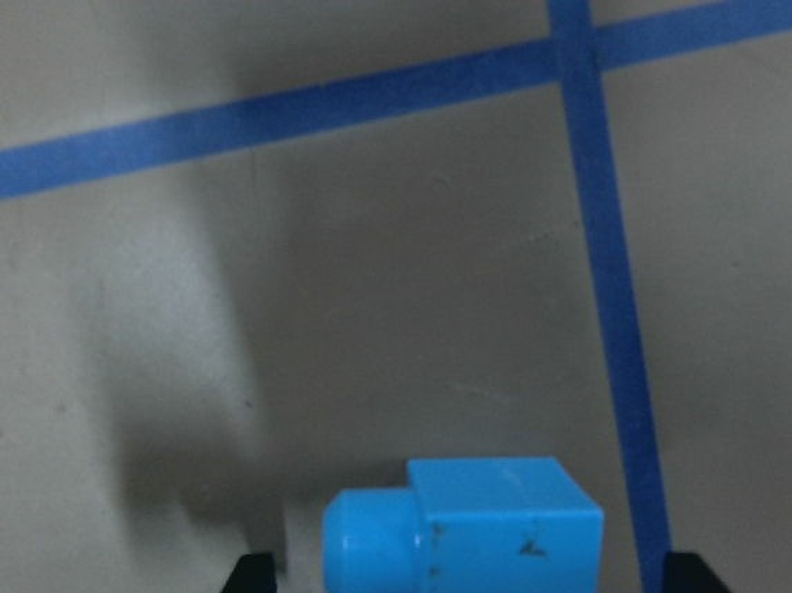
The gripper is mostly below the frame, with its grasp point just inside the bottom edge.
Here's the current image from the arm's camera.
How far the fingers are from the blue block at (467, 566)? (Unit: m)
0.030 m.
